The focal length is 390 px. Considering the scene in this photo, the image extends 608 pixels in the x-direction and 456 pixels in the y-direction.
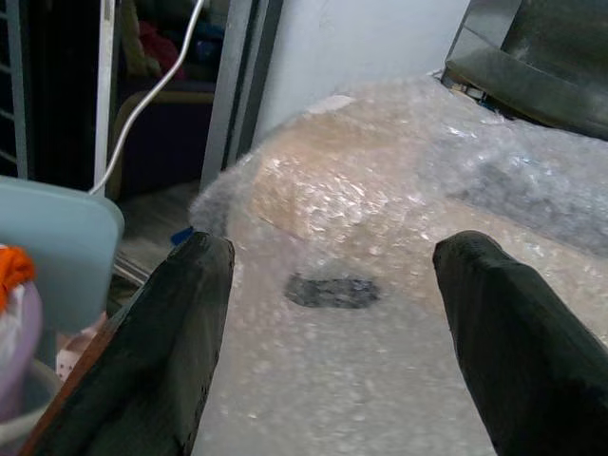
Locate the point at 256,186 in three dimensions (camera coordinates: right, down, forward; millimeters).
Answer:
(-22, -18, 184)

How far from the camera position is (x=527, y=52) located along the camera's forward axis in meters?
0.400

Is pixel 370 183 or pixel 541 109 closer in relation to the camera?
pixel 370 183

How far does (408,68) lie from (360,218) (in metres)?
0.539

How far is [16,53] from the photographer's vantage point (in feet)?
3.100

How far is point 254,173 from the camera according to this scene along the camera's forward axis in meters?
0.187

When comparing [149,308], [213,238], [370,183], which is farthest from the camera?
[370,183]

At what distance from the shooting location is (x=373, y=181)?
0.170m

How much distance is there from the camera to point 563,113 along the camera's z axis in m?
0.395

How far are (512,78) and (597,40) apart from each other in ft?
0.250

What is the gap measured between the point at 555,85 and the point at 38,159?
1.254m

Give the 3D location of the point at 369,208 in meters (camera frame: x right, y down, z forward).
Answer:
(0.028, -0.007, 0.165)

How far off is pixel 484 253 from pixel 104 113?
1.178 metres

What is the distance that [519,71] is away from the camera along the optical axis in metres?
0.406

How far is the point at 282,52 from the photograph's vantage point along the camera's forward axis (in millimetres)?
721

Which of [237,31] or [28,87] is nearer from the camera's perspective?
[237,31]

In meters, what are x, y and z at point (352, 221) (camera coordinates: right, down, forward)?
(0.021, -0.001, 0.166)

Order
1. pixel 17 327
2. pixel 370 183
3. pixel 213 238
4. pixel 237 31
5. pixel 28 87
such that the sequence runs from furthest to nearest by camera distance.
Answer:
pixel 28 87 > pixel 237 31 > pixel 17 327 > pixel 370 183 > pixel 213 238

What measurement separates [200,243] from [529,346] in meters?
0.069

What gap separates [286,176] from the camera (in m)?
0.176

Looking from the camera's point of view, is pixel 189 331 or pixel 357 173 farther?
pixel 357 173

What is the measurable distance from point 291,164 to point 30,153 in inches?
46.17

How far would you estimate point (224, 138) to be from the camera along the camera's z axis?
775 mm
